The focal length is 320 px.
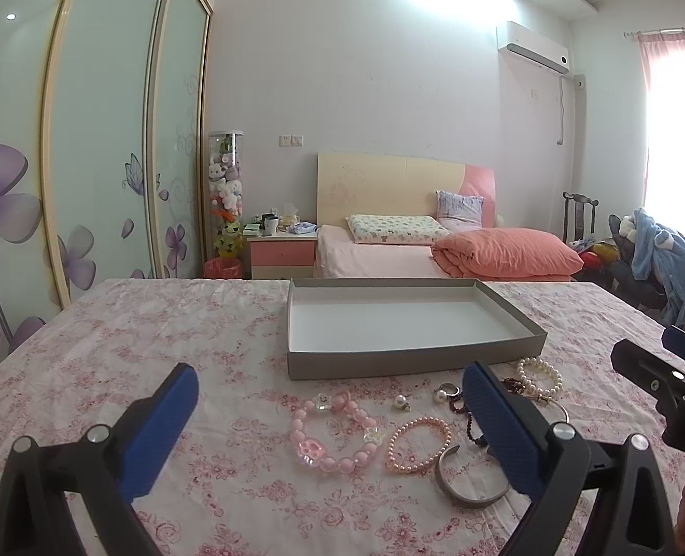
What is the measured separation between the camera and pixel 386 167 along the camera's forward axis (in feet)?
7.489

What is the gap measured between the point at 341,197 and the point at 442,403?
2.141 meters

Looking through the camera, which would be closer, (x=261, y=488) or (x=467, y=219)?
(x=261, y=488)

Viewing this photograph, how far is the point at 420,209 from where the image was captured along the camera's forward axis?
2402 mm

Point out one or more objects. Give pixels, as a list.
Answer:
- chunky pink bead bracelet [333, 431]

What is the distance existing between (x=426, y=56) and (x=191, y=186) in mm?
2096

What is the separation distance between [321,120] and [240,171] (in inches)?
27.91

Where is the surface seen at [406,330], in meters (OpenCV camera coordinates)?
(0.087, 0.071, 0.421)

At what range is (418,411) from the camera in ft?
0.917

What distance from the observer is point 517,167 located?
2.479 m

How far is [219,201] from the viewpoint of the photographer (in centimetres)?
206.9

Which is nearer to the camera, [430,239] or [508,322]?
[508,322]

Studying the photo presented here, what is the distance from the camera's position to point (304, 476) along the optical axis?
0.672ft

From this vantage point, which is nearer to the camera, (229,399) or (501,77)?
(229,399)

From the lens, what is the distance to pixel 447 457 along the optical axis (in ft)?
0.733

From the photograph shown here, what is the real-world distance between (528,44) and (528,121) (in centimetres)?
77.6

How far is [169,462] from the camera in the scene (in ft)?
0.635

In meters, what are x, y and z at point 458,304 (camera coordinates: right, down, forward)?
(0.193, 0.045, 0.504)
